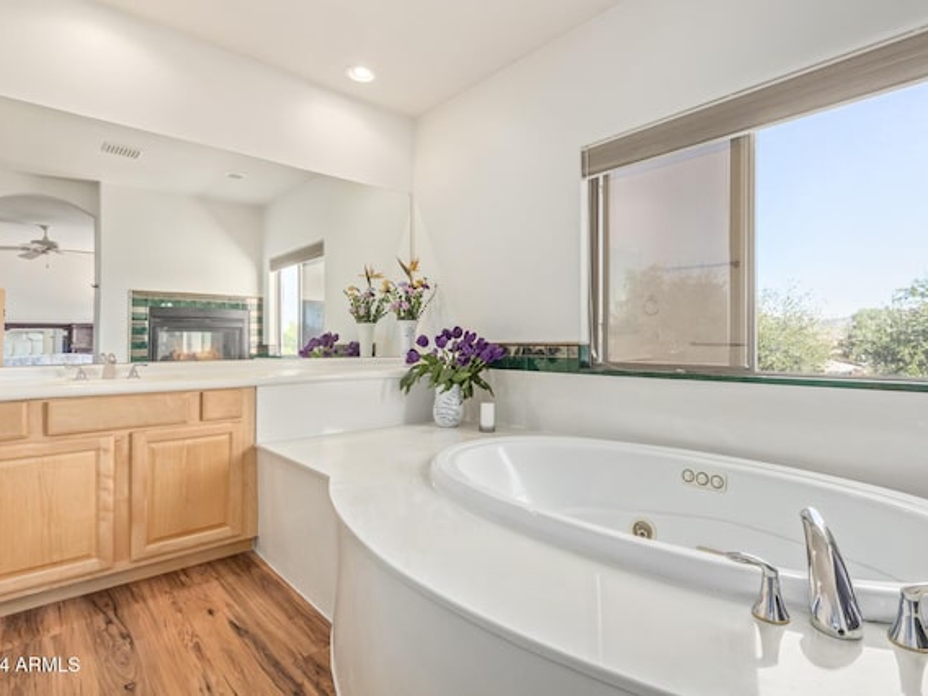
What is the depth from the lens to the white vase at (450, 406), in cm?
262.5
